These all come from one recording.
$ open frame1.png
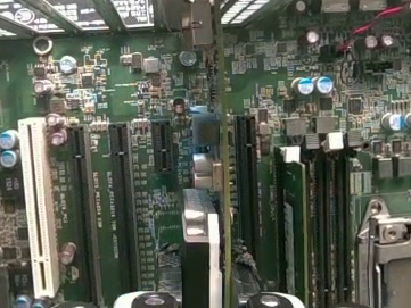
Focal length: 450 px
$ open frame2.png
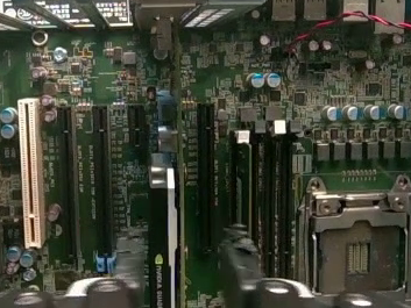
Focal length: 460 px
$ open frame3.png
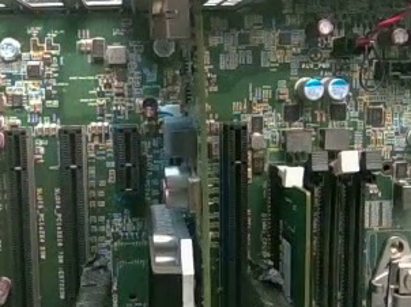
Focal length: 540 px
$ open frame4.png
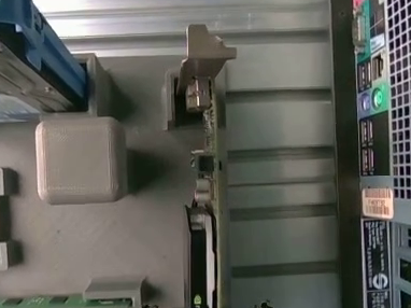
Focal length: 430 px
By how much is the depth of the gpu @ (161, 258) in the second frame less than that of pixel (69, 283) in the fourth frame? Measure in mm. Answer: 59 mm
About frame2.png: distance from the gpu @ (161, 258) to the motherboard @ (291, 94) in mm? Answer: ~129 mm
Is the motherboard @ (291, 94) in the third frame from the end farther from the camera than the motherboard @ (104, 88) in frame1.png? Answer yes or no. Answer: yes
